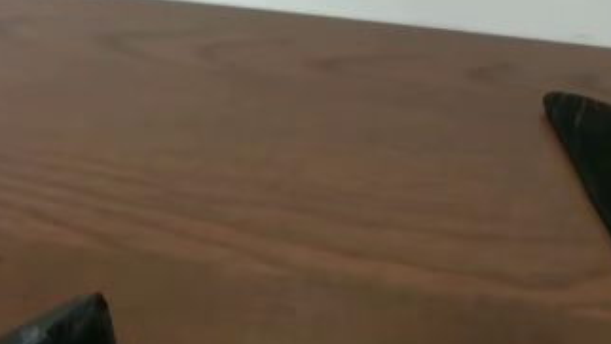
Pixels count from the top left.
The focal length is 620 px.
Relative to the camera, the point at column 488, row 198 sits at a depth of 14.9 inches.
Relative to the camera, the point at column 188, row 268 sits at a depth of 13.4 inches.
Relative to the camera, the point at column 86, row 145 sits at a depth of 17.2 inches.
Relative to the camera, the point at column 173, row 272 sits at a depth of 13.4 inches.
